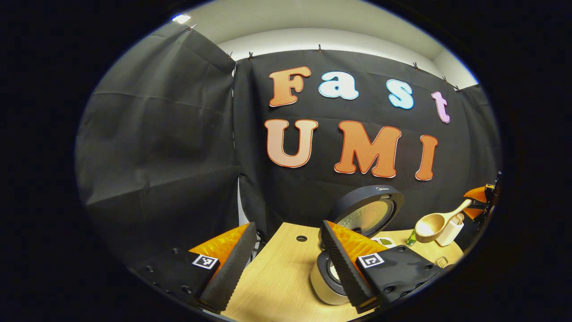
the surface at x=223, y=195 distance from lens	834 millimeters
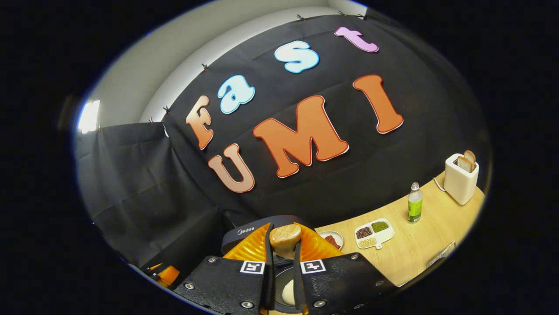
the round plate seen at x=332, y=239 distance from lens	521 millimeters
